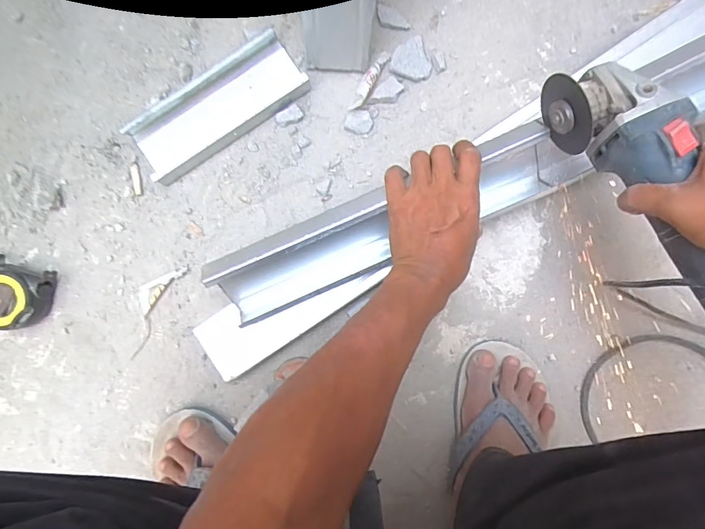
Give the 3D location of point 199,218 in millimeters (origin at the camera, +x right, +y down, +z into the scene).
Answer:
(-187, -56, 523)

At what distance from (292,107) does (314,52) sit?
6.8cm

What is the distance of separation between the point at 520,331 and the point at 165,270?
17.28 inches

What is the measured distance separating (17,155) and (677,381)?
0.846 m

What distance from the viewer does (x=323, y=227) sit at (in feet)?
1.396

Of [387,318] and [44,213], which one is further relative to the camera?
[44,213]

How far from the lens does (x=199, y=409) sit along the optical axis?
514 millimetres

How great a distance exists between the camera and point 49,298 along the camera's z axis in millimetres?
510

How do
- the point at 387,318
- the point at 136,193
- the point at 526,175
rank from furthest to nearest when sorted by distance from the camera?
the point at 136,193 > the point at 526,175 > the point at 387,318

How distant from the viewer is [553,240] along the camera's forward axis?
51.6cm

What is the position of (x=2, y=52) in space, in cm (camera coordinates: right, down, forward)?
(-43.6, -26.4, 53.1)

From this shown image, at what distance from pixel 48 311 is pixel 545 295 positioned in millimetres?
600

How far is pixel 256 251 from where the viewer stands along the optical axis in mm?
429

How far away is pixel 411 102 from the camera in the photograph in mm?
530

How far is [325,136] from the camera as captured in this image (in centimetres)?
53.0

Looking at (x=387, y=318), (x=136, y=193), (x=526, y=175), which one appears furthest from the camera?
(x=136, y=193)

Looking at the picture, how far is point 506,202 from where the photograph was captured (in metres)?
0.487

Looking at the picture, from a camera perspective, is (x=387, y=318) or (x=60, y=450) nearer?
(x=387, y=318)

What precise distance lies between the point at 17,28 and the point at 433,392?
2.248ft

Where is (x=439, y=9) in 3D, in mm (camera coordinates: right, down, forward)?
(109, -321, 536)

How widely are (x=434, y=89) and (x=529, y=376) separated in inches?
14.32

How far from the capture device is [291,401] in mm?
248

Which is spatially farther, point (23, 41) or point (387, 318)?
point (23, 41)
